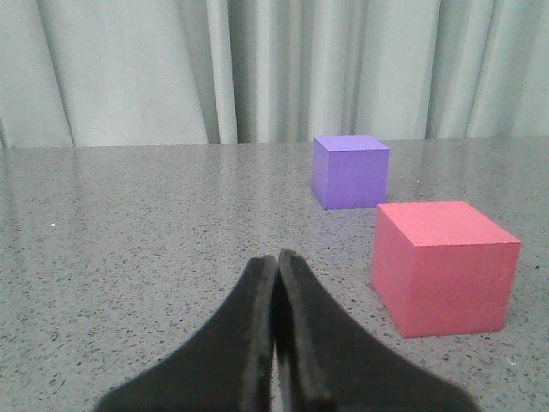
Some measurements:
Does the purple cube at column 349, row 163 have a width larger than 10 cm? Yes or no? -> No
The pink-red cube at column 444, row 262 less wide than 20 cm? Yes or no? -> Yes
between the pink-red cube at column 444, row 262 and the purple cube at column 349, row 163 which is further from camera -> purple cube
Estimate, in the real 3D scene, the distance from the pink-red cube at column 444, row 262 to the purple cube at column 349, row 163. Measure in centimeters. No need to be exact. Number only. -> 18
